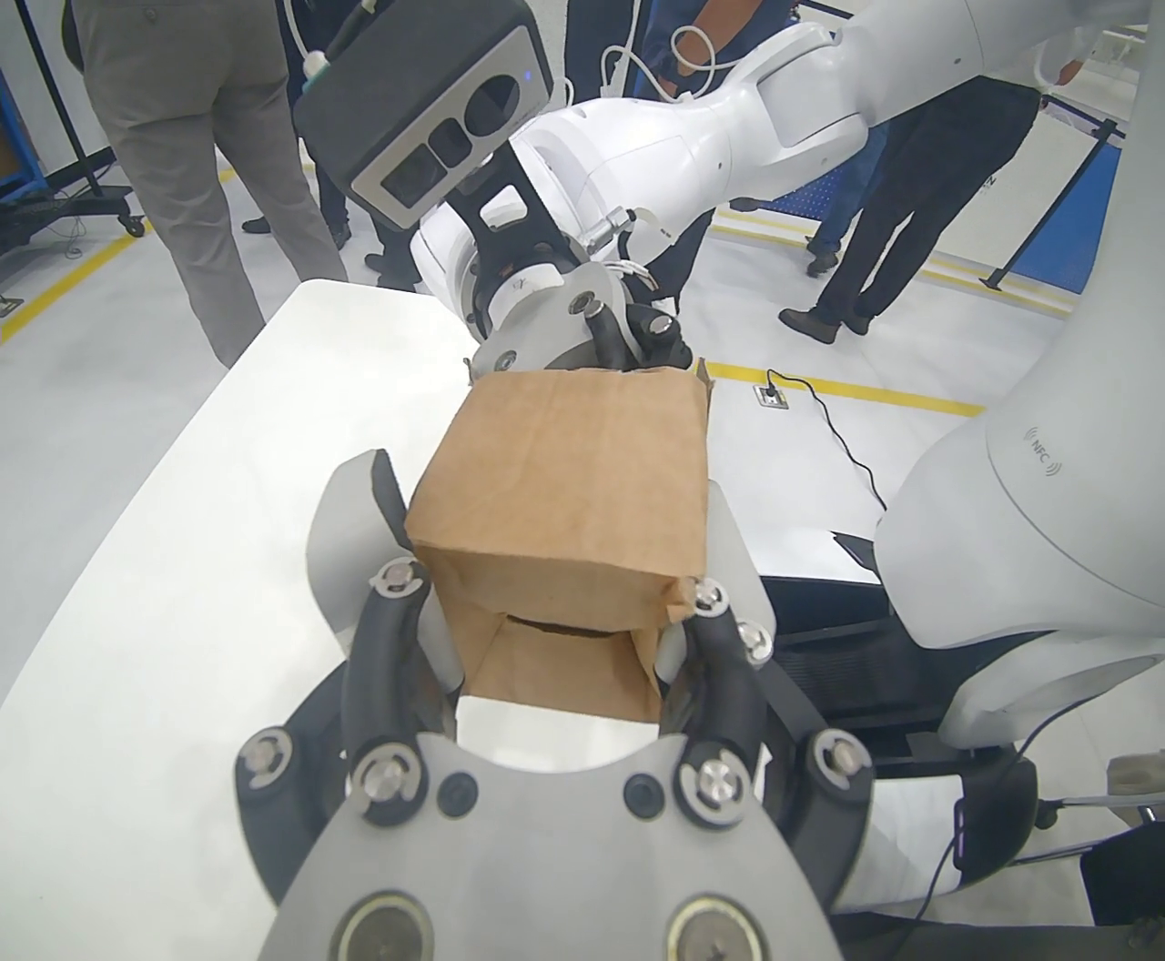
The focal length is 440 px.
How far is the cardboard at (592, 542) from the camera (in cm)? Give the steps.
Actual span: about 6.7 cm
Opposite edges: (409, 537), (706, 546)
Span in pixels = sqrt((706 - 409)^2 + (546 - 537)^2) = 297 px
Distance = focal length * actual span / span in pixels = 440 * 6.7 / 297 = 9.9 cm
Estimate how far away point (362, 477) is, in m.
0.103
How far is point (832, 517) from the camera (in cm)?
136.9
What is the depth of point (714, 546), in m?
0.108
